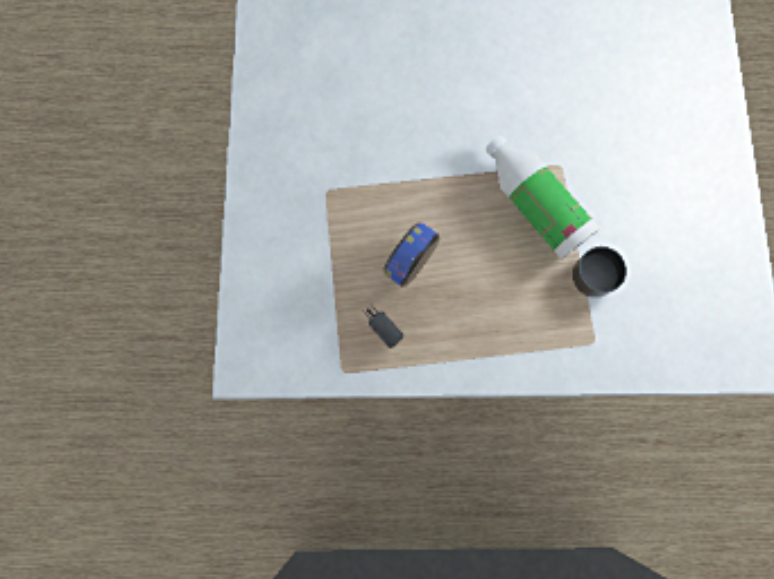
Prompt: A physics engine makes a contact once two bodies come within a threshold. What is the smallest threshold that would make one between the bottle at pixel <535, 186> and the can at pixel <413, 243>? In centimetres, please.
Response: 11.2 cm

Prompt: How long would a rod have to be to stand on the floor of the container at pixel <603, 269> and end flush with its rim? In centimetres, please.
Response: 3.3 cm

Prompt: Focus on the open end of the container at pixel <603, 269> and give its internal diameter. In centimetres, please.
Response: 5.9 cm

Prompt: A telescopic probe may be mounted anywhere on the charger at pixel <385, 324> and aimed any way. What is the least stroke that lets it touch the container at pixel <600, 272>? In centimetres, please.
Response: 24.3 cm

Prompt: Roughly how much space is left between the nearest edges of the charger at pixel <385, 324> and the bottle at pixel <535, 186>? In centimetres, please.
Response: 22.7 cm

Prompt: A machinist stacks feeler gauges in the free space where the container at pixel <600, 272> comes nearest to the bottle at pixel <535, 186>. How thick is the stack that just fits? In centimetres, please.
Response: 1.2 cm

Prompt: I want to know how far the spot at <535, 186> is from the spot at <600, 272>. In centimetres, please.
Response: 15.2 cm

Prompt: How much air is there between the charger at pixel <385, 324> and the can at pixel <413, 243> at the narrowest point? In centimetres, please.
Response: 4.0 cm

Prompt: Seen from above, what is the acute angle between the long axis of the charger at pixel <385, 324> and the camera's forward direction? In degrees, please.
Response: 37 degrees

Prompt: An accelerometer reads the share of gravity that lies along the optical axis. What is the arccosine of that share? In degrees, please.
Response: 11 degrees

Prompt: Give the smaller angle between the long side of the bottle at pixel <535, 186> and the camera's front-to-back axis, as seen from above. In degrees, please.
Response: 32 degrees

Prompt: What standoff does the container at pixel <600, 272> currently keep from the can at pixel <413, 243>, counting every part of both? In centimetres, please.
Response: 18.5 cm

